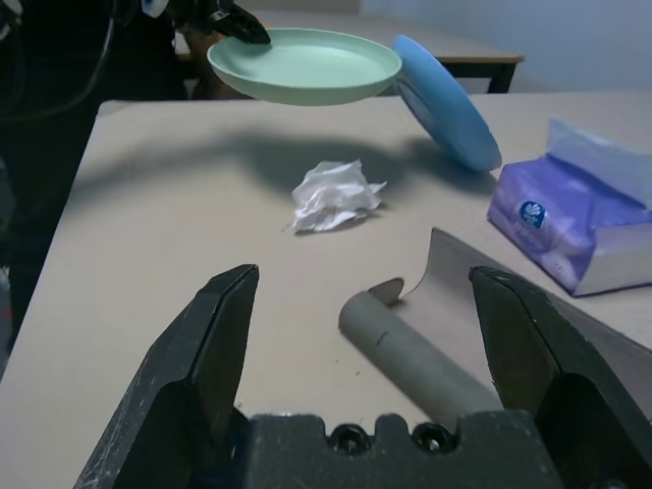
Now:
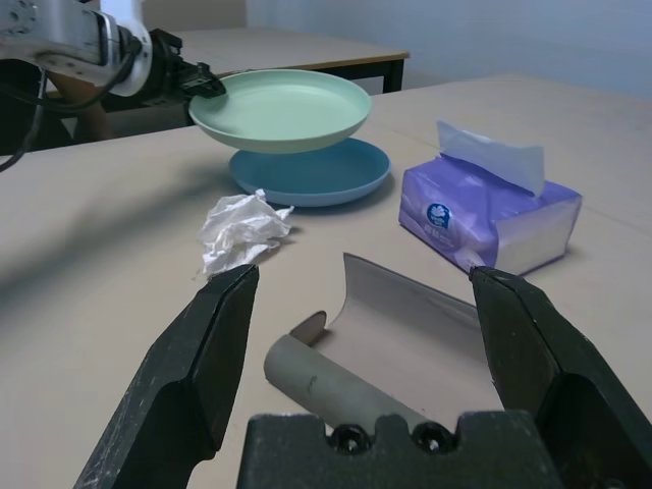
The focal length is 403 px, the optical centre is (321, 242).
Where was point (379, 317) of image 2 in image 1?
[455, 297]
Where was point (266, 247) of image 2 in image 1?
[353, 215]
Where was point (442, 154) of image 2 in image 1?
[548, 154]
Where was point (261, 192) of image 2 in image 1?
[358, 162]
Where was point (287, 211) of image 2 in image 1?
[380, 186]
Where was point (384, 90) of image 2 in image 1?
[489, 91]
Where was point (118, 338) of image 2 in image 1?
[213, 267]
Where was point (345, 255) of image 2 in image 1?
[434, 230]
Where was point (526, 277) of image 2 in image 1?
[616, 294]
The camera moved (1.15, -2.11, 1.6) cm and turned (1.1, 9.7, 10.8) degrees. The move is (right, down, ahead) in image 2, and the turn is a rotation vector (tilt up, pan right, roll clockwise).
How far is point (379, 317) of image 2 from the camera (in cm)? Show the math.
Match in image 1: (455, 297)
Lens distortion: small
Without the rotation = (455, 297) rotated by (-1.1, -9.7, -10.8) degrees = (391, 284)
Disparity in y = 284 - 317 = -33 px
Pixels from centre = 284 - 242 = 42 px
Depth = (focal length * move down - pixels from centre * move ahead) / disparity = (403 * (-2.11) - 42 * 1.6) / (-33) = (-850.33 - 67.2) / (-33) = -917.53 / (-33) = 27.8 cm
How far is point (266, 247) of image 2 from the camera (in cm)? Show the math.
Match in image 1: (353, 215)
Lens distortion: small
Without the rotation = (353, 215) rotated by (-1.1, -9.7, -10.8) degrees = (280, 224)
Disparity in y = 224 - 247 = -23 px
Pixels from centre = 224 - 242 = -18 px
Depth = (focal length * move down - pixels from centre * move ahead) / disparity = (403 * (-2.11) - (-18) * 1.6) / (-23) = (-850.33 - (-28.8)) / (-23) = -821.53 / (-23) = 35.7 cm
